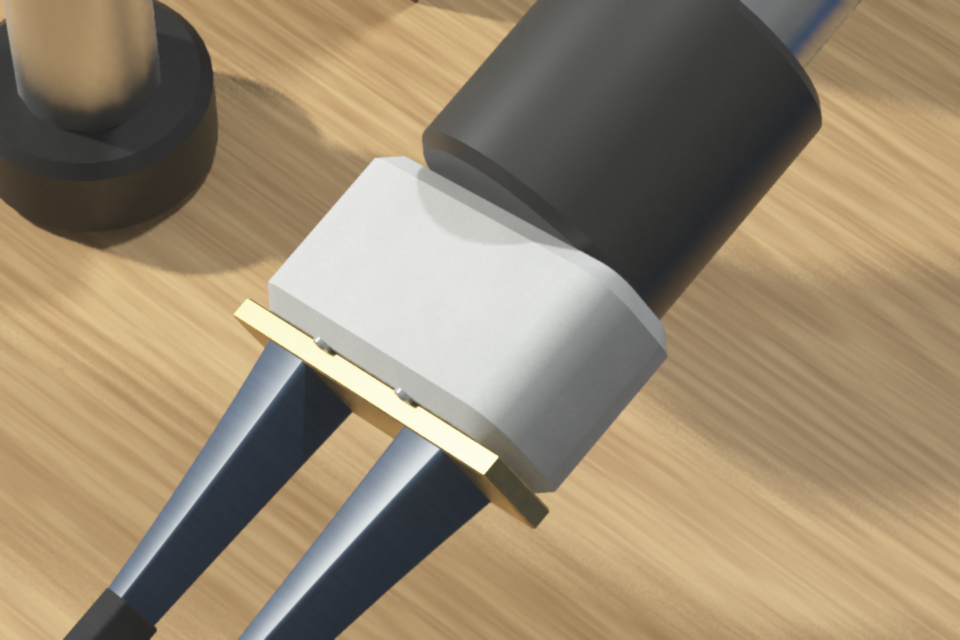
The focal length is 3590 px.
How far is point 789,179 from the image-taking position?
117.0 centimetres

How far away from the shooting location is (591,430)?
805 millimetres

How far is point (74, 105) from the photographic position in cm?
112.6

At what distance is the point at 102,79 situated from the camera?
3.667 ft

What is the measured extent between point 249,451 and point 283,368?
21mm

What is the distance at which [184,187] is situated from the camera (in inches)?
45.53

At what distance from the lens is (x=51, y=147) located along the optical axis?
44.61 inches

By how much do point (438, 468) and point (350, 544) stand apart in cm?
2.6

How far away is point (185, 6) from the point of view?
47.70 inches

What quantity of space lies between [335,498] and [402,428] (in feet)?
0.962

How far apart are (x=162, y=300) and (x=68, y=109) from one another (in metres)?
0.068

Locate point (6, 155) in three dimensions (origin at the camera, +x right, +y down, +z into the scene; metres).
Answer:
(-0.150, -0.052, 1.135)

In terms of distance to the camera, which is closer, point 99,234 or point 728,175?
point 728,175

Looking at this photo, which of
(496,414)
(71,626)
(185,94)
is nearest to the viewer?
(496,414)

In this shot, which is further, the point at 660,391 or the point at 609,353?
the point at 660,391

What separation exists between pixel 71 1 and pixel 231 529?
0.288m

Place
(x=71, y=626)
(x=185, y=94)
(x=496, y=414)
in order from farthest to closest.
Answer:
1. (x=185, y=94)
2. (x=71, y=626)
3. (x=496, y=414)

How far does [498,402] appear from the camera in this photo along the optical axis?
2.595 ft

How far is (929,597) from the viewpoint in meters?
1.080

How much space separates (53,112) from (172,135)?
1.50 inches

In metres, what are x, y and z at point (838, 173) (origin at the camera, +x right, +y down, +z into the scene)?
(0.117, -0.048, 1.172)

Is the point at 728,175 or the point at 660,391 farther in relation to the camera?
the point at 660,391

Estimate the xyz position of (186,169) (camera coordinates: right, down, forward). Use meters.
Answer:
(-0.094, -0.048, 1.151)
